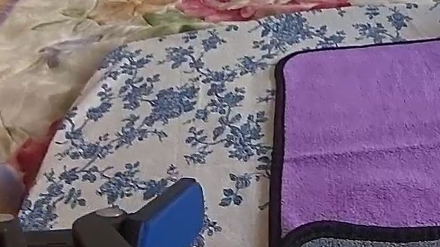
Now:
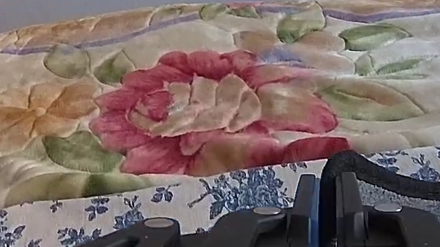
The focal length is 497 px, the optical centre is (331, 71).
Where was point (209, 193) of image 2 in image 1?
[260, 25]
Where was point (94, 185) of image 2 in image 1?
[185, 28]
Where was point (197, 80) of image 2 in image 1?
out of view
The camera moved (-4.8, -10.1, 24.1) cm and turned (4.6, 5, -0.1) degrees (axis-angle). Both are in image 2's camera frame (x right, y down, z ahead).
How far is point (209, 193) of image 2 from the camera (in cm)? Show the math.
Match in image 1: (260, 25)
Lens distortion: too large to triangulate
Depth: about 36.2 cm
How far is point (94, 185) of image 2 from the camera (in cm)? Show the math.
Match in image 1: (185, 28)
Lens distortion: too large to triangulate
Depth: about 37.2 cm
